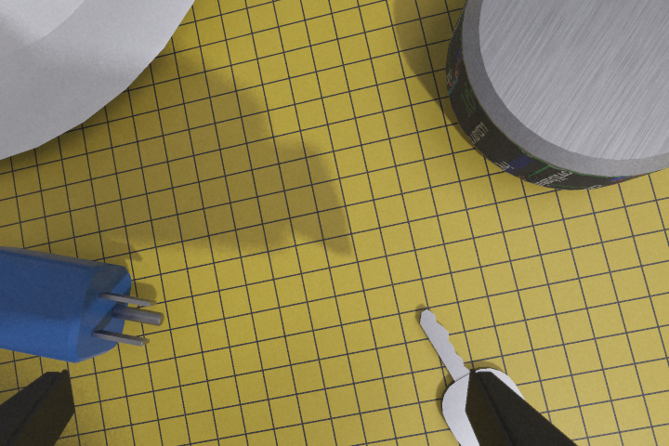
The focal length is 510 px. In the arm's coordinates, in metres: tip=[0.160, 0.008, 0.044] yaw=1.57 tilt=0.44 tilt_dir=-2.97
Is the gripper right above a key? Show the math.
Key: at (459, 382)
Spot straight below the gripper: (294, 349)
Gap right in the image ≈ 0.056 m
Gap up in the image ≈ -0.010 m
Image right, in the arm's axes = (cos(yaw), sin(yaw)) = (cos(1.57), sin(1.57)) = (0.001, 1.000)
Image up, in the arm's axes = (-sin(yaw), cos(yaw)) = (-1.000, 0.001)
Move = gap right × image right + gap up × image up = 0.056 × (0.001, 1.000) + (-0.010) × (-1.000, 0.001) = (0.010, 0.056) m
Goal = tip + move = (0.160, 0.008) + (0.010, 0.056) = (0.170, 0.064) m
Length of the move = √(0.010² + 0.056²) = 0.057 m
Lined up (within 0.02 m)? 0.057 ≥ 0.02, so no
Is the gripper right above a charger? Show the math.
Charger: at (42, 303)
Spot straight below the gripper: (294, 349)
Gap right in the image ≈ -0.075 m
Gap up in the image ≈ 0.019 m
Image right, in the arm's axes = (cos(yaw), sin(yaw)) = (cos(1.57), sin(1.57)) = (0.001, 1.000)
Image up, in the arm's axes = (-sin(yaw), cos(yaw)) = (-1.000, 0.001)
Move = gap right × image right + gap up × image up = -0.075 × (0.001, 1.000) + 0.019 × (-1.000, 0.001) = (-0.019, -0.075) m
Goal = tip + move = (0.160, 0.008) + (-0.019, -0.075) = (0.141, -0.067) m
Length of the move = √((-0.019)² + (-0.075)²) = 0.077 m
Lined up (within 0.02 m)? 0.077 ≥ 0.02, so no
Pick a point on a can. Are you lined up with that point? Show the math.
Can: at (573, 87)
Spot straight below the gripper: (294, 349)
Gap right in the image ≈ 0.085 m
Gap up in the image ≈ 0.080 m
Image right, in the arm's axes = (cos(yaw), sin(yaw)) = (cos(1.57), sin(1.57)) = (0.001, 1.000)
Image up, in the arm's axes = (-sin(yaw), cos(yaw)) = (-1.000, 0.001)
Move = gap right × image right + gap up × image up = 0.085 × (0.001, 1.000) + 0.080 × (-1.000, 0.001) = (-0.080, 0.085) m
Goal = tip + move = (0.160, 0.008) + (-0.080, 0.085) = (0.080, 0.093) m
Length of the move = √((-0.080)² + 0.085²) = 0.117 m
Lined up (within 0.02 m)? 0.117 ≥ 0.02, so no
